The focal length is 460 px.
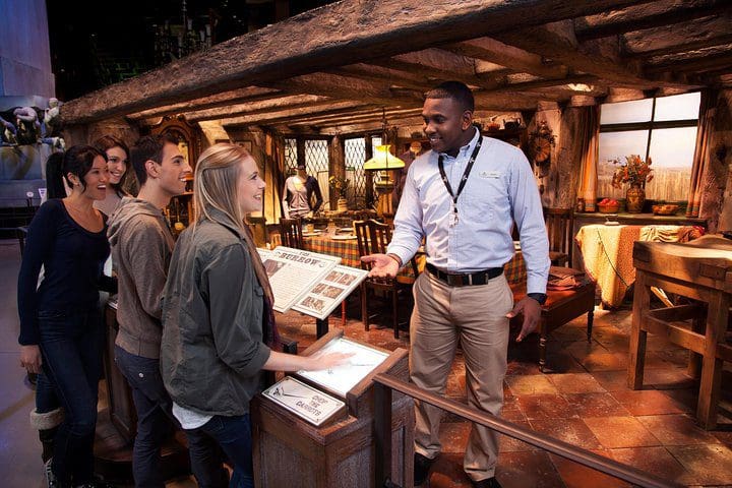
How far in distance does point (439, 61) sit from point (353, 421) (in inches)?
123

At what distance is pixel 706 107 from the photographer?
219 inches

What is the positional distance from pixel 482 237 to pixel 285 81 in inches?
99.8

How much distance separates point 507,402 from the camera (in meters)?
3.38

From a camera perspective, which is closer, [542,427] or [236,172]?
[236,172]

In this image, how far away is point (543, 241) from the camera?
2.13 m

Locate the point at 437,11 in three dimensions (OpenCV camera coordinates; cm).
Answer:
(31, -101, 203)

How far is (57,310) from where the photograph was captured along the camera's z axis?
6.82 ft

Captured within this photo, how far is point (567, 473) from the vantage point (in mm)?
2584

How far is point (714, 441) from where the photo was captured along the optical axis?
2885 mm

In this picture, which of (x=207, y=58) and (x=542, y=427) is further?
(x=207, y=58)

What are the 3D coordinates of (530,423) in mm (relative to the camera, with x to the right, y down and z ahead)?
(1091, 1193, 3090)

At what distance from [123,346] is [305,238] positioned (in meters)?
3.71

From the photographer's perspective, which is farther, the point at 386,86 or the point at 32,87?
the point at 32,87

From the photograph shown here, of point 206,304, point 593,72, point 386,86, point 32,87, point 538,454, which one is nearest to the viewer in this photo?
point 206,304

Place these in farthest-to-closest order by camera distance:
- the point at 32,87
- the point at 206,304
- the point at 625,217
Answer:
the point at 32,87
the point at 625,217
the point at 206,304

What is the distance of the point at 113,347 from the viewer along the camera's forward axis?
8.52 ft

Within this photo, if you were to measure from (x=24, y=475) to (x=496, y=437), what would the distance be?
2530 mm

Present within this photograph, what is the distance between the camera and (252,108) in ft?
20.7

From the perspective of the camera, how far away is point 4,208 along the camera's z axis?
472 inches

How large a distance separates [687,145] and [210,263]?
6.94 metres

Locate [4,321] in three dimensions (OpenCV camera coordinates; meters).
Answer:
(-4.05, 0.87, 5.21)

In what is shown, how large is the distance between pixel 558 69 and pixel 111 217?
3.65m
